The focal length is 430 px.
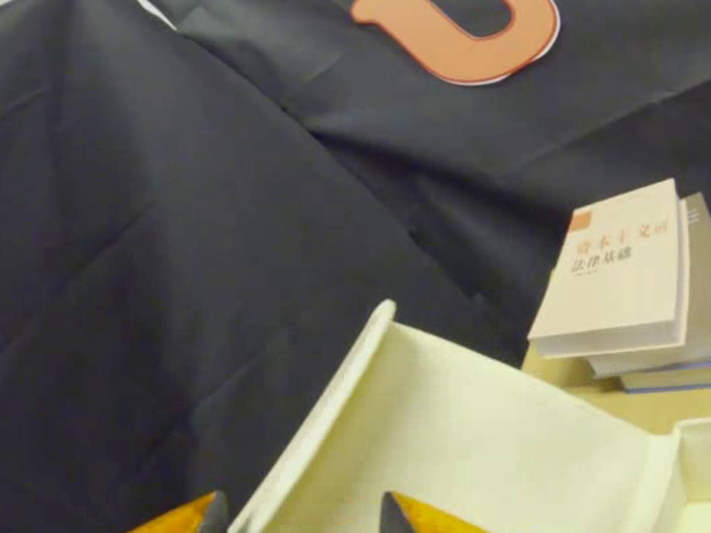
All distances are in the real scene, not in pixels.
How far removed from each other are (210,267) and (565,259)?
0.572 metres

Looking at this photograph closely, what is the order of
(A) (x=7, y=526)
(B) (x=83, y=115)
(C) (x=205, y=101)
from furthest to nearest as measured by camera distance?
(C) (x=205, y=101), (B) (x=83, y=115), (A) (x=7, y=526)

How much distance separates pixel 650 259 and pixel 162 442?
77.5 centimetres

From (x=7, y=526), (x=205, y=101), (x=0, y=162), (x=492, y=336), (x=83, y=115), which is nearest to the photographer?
(x=7, y=526)

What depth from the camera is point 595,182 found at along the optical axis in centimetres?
68.7

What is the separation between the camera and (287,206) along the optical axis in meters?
0.823

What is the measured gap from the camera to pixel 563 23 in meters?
0.529

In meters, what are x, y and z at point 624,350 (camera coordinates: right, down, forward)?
(0.277, 0.088, 0.368)

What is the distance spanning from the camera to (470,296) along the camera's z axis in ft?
3.245

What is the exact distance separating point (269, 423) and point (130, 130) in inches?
27.20

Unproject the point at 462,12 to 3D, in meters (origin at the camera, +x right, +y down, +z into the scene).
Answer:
(0.197, -0.511, 0.606)

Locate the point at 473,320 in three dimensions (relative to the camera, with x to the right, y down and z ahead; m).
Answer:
(0.273, 0.138, 0.965)

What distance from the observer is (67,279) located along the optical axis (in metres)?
0.600

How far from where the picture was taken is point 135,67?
0.735 m

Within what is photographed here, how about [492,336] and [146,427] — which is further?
[492,336]

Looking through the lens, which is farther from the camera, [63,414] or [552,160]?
[552,160]

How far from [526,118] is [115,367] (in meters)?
0.859

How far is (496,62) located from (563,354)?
0.560 metres

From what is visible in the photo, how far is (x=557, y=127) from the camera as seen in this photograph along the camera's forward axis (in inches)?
26.15

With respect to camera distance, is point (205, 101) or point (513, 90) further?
point (205, 101)

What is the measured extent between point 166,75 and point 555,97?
0.751m

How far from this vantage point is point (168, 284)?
0.689 meters

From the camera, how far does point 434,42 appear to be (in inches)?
26.46
